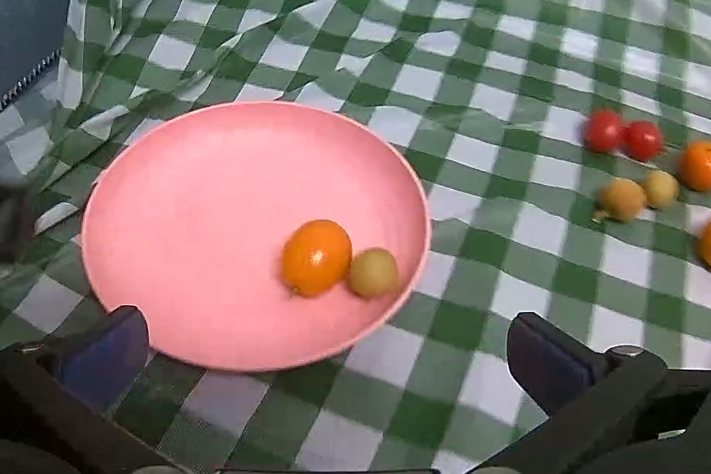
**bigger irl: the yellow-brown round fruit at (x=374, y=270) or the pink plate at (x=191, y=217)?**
pink plate

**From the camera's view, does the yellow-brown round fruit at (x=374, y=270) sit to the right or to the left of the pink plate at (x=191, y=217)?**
right

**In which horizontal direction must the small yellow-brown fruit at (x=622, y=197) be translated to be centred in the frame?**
left

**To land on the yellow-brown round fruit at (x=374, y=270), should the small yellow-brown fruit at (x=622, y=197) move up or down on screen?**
down

